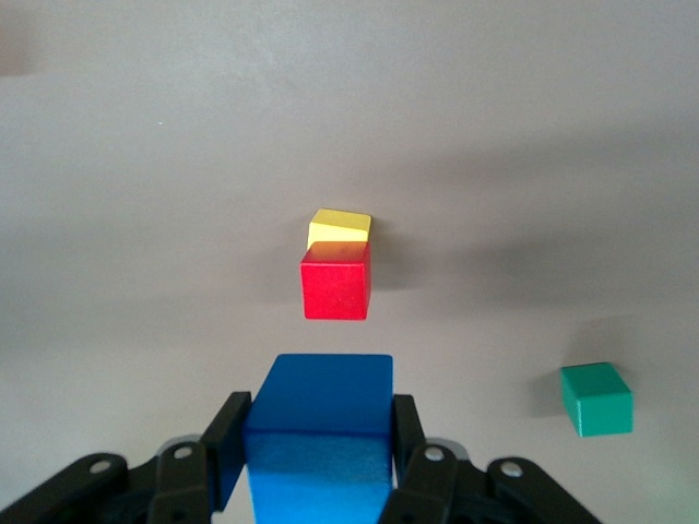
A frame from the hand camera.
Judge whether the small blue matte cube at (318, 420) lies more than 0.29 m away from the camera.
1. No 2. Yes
1
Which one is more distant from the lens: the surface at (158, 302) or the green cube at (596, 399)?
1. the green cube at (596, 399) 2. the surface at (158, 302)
2
